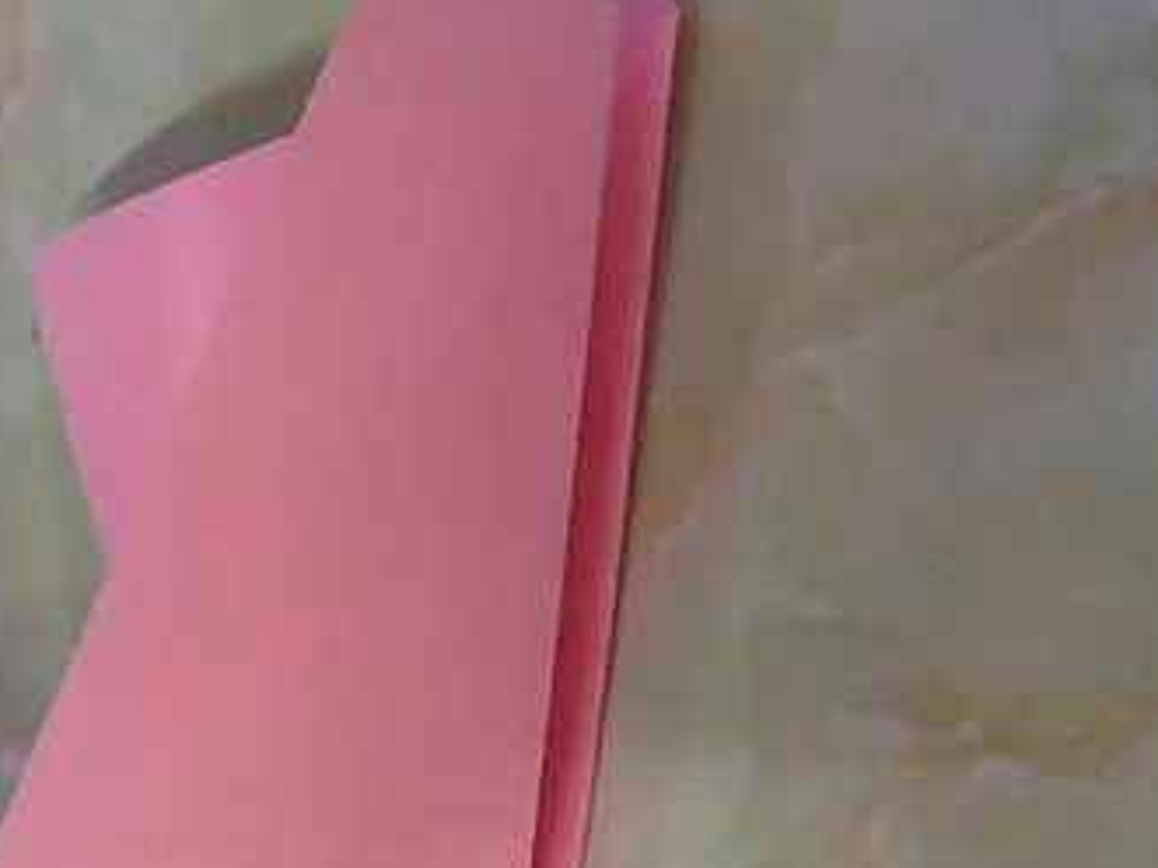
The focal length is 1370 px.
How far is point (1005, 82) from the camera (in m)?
0.085
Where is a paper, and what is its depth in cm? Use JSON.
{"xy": [134, 292], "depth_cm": 14.2}
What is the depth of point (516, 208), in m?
0.104
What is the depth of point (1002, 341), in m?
0.089
